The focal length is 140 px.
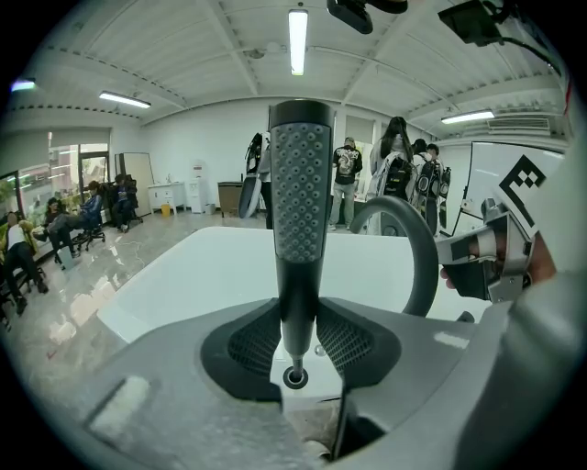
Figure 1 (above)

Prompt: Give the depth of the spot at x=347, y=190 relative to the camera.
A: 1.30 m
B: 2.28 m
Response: B

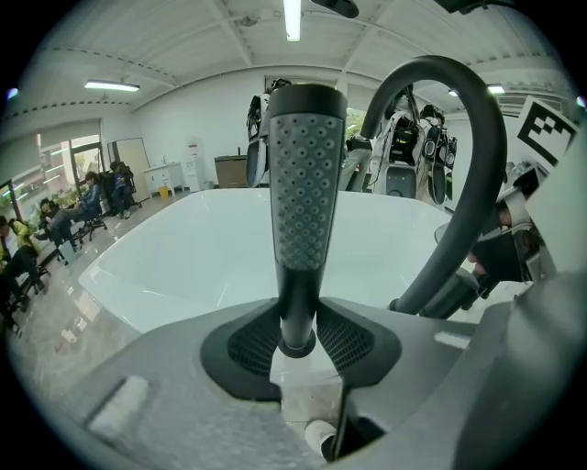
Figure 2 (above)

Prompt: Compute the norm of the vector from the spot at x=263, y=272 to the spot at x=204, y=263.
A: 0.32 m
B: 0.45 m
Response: A

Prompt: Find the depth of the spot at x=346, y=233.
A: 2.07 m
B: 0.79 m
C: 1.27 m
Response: B

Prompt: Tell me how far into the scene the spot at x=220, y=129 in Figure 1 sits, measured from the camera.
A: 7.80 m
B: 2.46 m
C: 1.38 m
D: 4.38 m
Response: B

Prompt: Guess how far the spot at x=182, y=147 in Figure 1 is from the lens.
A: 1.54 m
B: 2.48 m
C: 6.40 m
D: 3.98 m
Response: B

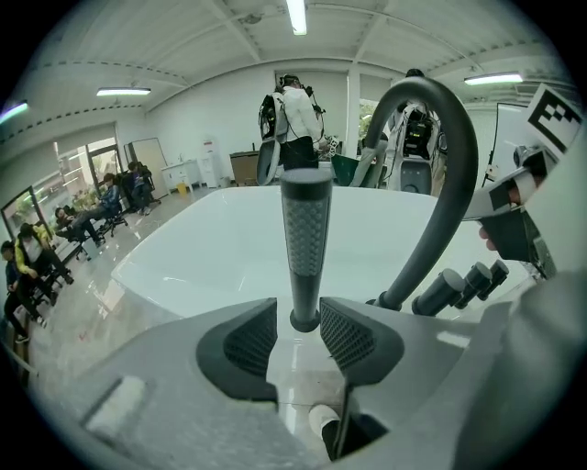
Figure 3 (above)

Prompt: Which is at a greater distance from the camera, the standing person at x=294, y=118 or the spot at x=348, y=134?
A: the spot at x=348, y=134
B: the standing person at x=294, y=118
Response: A

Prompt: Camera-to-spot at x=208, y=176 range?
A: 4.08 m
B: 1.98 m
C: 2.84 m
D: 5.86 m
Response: C

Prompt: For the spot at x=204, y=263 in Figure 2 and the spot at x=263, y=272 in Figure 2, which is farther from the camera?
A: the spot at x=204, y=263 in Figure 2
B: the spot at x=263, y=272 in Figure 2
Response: B

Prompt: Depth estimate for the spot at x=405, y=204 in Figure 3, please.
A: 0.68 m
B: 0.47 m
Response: A

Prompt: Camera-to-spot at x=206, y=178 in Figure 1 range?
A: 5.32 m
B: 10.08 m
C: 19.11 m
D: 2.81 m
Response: D

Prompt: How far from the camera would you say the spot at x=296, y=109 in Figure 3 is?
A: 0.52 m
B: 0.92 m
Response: B

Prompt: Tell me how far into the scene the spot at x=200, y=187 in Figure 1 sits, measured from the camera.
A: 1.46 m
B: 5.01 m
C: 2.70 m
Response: C

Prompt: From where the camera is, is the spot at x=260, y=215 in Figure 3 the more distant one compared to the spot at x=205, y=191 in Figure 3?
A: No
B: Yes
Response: A

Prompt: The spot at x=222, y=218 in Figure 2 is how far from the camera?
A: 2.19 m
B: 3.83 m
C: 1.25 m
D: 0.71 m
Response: D

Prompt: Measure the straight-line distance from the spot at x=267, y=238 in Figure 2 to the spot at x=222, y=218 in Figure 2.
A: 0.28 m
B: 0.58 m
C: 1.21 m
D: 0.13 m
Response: A

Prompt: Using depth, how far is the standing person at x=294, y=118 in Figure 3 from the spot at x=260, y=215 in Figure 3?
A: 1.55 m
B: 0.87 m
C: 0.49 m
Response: B

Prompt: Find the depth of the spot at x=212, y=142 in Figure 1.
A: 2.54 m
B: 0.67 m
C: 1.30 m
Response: A

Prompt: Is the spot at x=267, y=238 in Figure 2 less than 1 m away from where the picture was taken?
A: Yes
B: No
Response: A

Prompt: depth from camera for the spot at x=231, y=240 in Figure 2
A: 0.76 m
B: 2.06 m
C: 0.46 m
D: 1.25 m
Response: A

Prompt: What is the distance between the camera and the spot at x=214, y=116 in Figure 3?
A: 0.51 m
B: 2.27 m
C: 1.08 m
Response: B

